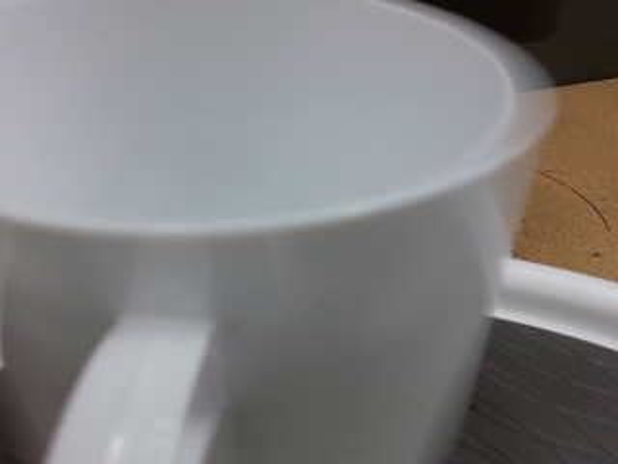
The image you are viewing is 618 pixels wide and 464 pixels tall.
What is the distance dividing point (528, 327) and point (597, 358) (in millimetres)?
18

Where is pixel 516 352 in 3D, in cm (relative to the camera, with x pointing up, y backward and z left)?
(-3.1, -15.3, -5.1)

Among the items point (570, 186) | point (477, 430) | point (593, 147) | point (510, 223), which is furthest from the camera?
point (593, 147)

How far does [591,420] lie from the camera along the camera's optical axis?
0.445 feet

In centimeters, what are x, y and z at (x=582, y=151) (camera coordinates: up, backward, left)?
(9.6, -72.2, -31.9)

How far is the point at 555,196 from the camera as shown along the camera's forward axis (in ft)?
2.032

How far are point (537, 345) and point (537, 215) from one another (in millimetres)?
458

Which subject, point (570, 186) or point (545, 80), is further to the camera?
point (545, 80)

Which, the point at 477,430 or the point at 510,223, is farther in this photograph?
the point at 510,223

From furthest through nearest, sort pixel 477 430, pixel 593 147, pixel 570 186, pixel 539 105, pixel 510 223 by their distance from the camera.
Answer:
pixel 539 105 > pixel 593 147 > pixel 570 186 > pixel 510 223 > pixel 477 430

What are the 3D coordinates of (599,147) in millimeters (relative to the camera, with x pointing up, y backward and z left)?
(103, -733, -345)

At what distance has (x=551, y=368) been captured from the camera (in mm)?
149

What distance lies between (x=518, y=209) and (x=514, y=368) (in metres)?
0.451

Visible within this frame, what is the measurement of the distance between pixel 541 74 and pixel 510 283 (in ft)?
2.687

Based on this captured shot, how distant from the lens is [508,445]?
129 millimetres

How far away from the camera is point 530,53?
2.861 feet

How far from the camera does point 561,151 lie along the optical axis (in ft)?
2.362

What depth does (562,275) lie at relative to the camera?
6.33 inches

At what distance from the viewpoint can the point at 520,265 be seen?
0.543 ft

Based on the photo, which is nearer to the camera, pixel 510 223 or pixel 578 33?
pixel 510 223

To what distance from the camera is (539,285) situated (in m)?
0.162

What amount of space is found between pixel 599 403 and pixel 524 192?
1.618 feet

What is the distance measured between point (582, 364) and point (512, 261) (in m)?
0.032
